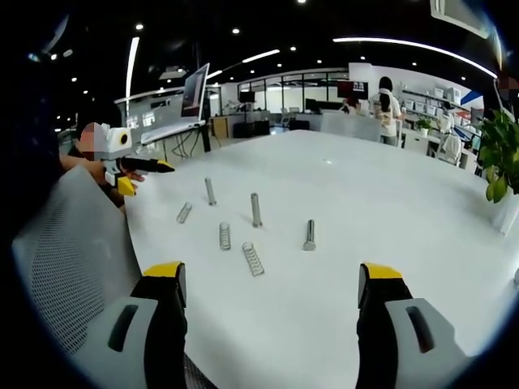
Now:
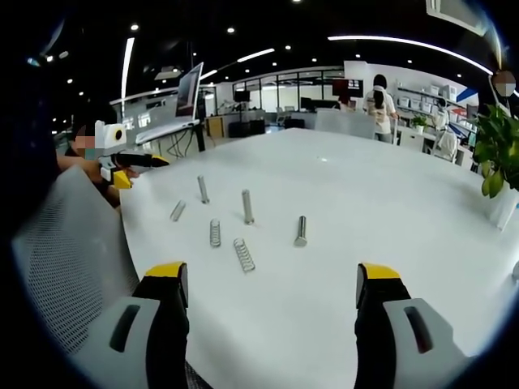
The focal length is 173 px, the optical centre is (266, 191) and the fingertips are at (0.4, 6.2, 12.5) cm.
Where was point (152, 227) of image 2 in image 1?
[157, 228]
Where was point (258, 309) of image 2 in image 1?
[266, 313]
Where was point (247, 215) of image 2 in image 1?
[256, 219]
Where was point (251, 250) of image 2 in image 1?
[260, 254]
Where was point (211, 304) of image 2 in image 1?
[215, 306]
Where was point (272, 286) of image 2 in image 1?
[281, 290]
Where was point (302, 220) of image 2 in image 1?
[310, 224]
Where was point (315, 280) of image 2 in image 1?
[322, 284]
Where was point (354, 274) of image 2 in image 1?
[357, 274]
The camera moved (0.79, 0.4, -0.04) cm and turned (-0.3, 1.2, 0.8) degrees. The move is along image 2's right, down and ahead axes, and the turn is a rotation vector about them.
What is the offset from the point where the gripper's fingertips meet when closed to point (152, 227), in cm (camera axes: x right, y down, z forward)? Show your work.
Same point in image 1: (157, 228)
Lens distortion: too large to triangulate
Depth by eye ≈ 27.2 cm
Right of the camera ≈ -21.9 cm
Down from the camera ≈ 7.0 cm
Offset = (right, down, depth) - fingertips = (-21.9, 7.0, 27.2) - (0.4, 6.2, 12.5) = (-22.3, 0.8, 14.7) cm
Would closing now pinch that exact spot? no
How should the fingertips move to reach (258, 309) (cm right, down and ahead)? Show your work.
Same point in image 1: (266, 313)
Lens distortion: too large to triangulate
Depth by eye ≈ 14.8 cm
Right of the camera ≈ -0.9 cm
Down from the camera ≈ 12.4 cm
Offset = (right, down, depth) - fingertips = (-0.9, 12.4, 14.8) - (0.4, 6.2, 12.5) = (-1.3, 6.2, 2.3) cm
Would closing now pinch that exact spot? no
